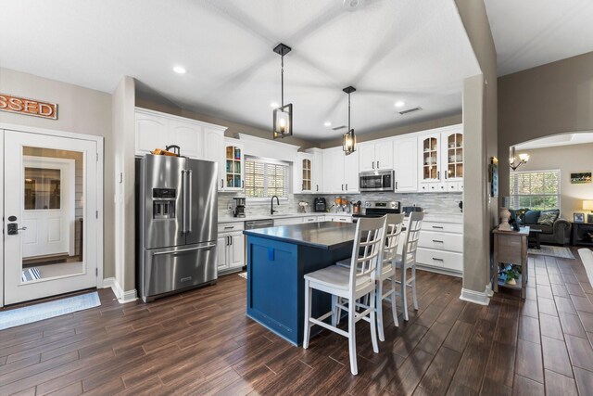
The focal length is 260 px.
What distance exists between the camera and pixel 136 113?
3332 mm

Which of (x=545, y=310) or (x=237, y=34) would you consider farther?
(x=545, y=310)

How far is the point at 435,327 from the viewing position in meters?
2.47

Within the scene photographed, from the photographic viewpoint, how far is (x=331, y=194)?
21.1 ft

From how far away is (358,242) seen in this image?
187cm

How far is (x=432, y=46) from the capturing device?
2.49 m

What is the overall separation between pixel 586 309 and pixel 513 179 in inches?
266

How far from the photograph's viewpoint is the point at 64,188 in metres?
3.33

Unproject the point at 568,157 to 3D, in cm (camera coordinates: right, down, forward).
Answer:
(764, -115, 727)

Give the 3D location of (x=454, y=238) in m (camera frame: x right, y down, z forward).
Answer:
(2.46, 0.64, 4.03)

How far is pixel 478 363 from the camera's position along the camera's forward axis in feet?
6.37

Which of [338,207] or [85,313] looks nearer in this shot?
[85,313]

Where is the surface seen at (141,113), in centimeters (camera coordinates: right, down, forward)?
(-202, -110, 337)

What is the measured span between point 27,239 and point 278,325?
3.19 metres

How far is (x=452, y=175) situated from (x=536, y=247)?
3.73 metres

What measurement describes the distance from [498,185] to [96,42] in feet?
17.5

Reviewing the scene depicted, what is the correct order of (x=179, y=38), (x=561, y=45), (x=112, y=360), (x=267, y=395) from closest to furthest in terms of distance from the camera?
(x=267, y=395) < (x=112, y=360) < (x=179, y=38) < (x=561, y=45)

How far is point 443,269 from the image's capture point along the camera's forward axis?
13.7 ft

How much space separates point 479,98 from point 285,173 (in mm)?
3849

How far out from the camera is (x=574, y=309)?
286 centimetres

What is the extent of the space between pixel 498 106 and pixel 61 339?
21.3ft

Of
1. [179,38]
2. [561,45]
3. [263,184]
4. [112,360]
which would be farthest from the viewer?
[263,184]
